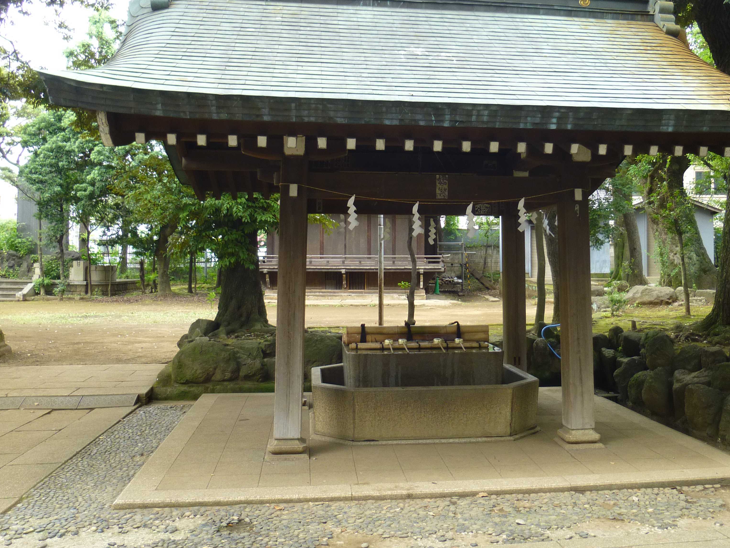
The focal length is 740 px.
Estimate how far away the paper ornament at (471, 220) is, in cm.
572.9
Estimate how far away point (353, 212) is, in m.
5.565
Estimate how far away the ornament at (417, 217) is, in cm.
613.1
